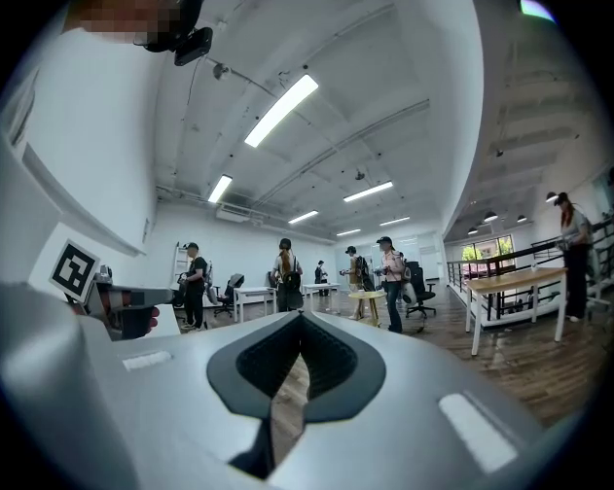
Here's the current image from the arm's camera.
distance camera to pixel column 334, row 285: 3.64 m.
line length pixel column 186, row 244 to pixel column 333, row 212: 5.31 m.
foreground pick, pixel column 415, row 248 vs pixel column 386, row 253: Pixel column 386, row 253.
pixel column 392, row 208 z-depth: 5.43 m.
pixel column 334, row 285 to pixel column 227, row 291 dist: 2.89 m.
